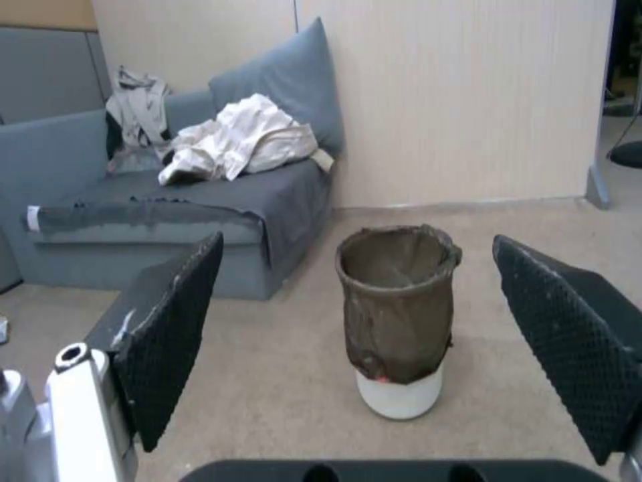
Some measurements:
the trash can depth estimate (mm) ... 591
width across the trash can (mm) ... 207
